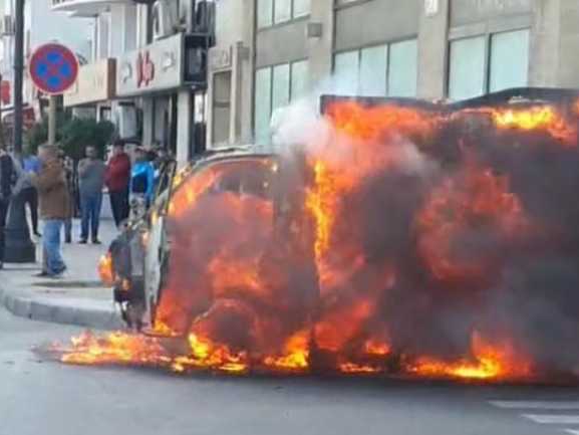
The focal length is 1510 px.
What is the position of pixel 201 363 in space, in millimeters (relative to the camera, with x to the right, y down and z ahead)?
(-648, 1068, 11101)

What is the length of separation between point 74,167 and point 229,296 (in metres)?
23.5

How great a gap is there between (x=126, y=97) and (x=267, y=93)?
13.4 metres

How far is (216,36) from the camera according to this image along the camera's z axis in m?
35.2

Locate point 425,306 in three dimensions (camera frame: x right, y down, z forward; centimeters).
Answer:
(98, 64, 1083)

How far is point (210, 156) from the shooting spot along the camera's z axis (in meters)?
11.6

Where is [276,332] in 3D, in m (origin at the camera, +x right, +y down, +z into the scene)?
(-0.09, 0.82, 10.87)

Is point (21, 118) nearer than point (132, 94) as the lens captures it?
Yes

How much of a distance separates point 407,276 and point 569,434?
2213 millimetres

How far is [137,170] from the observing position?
2436cm

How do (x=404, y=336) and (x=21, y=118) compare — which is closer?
(x=404, y=336)

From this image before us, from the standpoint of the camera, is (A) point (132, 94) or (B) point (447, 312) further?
(A) point (132, 94)

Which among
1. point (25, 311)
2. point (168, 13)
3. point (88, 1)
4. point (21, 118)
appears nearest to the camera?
point (25, 311)

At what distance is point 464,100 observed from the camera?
36.7 ft

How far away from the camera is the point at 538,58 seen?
19.7m

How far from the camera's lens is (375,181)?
35.6ft

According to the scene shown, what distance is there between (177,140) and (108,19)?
12.5m

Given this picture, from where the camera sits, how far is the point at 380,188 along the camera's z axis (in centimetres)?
1083

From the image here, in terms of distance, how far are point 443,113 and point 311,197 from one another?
1.13 meters

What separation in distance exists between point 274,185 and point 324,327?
42.8 inches

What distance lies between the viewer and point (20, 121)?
2151cm

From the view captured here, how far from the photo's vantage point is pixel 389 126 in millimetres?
10923

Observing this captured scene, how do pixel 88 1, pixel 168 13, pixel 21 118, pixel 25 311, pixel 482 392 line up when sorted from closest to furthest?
pixel 482 392
pixel 25 311
pixel 21 118
pixel 168 13
pixel 88 1
